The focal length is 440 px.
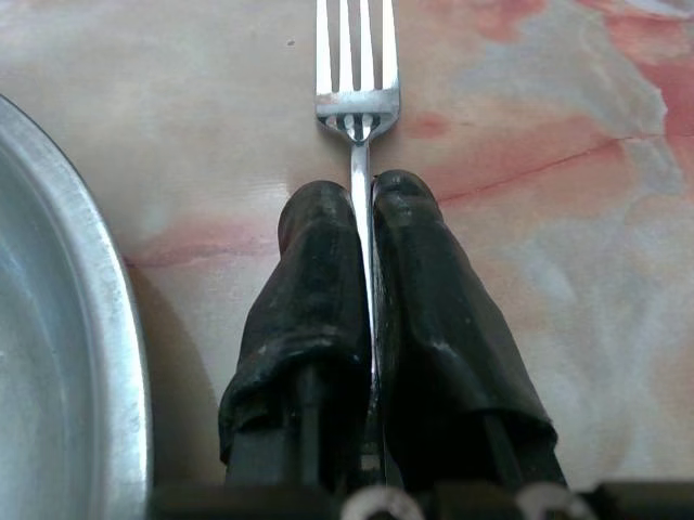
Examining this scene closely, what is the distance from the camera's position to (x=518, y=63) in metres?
0.139

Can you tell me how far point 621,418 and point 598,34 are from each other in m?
0.128

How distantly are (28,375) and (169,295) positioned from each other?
0.028 m

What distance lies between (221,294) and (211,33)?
3.52 inches

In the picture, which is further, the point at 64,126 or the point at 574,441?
the point at 64,126

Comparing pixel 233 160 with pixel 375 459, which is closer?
pixel 375 459

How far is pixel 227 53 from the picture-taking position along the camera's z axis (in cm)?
13.2

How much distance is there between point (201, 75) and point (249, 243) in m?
0.060

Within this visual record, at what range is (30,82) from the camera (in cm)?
12.5

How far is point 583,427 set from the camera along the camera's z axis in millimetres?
85

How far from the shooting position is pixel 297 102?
12.5cm

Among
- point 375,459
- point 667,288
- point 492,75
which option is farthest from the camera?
point 492,75

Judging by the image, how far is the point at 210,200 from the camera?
10.8 centimetres

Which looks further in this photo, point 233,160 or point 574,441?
point 233,160

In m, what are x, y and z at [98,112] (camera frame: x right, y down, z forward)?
(-0.067, -0.040, 0.121)

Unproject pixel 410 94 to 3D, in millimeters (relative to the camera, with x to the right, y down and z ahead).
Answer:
(21, -48, 128)

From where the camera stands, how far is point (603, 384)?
0.295ft

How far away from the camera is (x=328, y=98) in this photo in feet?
0.380

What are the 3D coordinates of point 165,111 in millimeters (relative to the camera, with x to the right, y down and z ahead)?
(-48, -40, 121)

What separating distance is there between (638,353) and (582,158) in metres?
0.057

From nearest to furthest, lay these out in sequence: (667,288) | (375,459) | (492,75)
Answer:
1. (375,459)
2. (667,288)
3. (492,75)

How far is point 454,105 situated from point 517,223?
4.2 cm

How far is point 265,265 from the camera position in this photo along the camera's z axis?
0.099m
